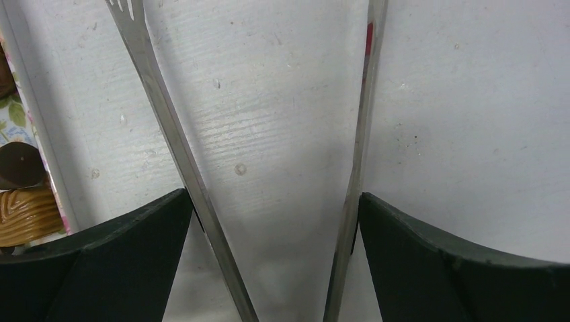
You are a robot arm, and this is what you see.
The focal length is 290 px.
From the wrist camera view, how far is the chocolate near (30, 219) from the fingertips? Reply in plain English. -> It measures 0.115 m.
